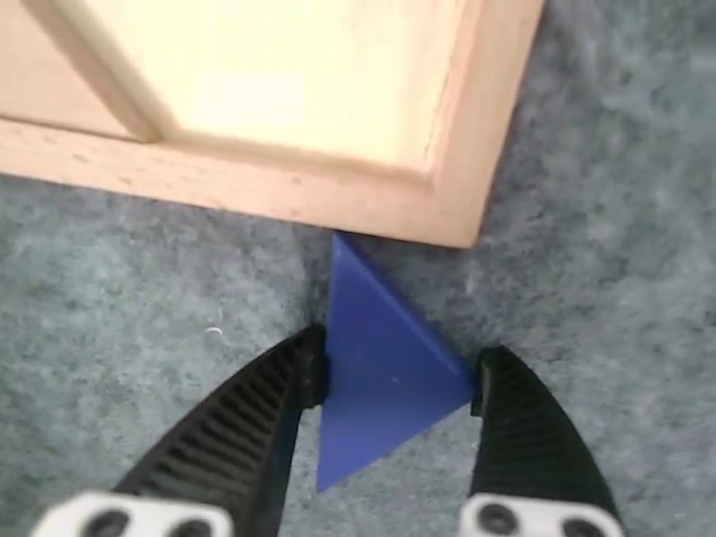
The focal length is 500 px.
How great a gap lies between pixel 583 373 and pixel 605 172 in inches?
2.01

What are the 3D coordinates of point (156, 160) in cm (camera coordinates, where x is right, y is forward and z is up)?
(-4.1, 9.8, 2.1)

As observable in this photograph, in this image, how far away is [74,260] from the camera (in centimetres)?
11.7

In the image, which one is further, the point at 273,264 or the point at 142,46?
the point at 273,264

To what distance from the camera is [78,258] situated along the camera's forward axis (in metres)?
0.117

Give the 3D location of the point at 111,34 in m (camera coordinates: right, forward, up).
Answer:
(-0.049, 0.096, 0.044)

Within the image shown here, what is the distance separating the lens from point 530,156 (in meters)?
0.106

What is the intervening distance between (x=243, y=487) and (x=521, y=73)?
8.7 centimetres

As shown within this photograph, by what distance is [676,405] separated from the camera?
5.16 inches

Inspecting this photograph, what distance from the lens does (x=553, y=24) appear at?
9.5cm

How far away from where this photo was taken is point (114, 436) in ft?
0.451

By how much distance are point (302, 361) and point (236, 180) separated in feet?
0.136

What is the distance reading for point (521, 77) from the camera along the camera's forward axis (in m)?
0.099

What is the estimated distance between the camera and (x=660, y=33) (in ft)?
0.314

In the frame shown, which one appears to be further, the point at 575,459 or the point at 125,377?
the point at 125,377

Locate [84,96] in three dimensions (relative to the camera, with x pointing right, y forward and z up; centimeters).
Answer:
(-5.2, 9.3, 3.2)

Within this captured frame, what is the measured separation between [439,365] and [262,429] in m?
0.043

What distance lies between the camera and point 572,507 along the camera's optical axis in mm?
76

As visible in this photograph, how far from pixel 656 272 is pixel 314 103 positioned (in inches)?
3.35

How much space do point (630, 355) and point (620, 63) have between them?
0.069 metres

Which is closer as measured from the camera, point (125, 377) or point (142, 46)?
point (142, 46)
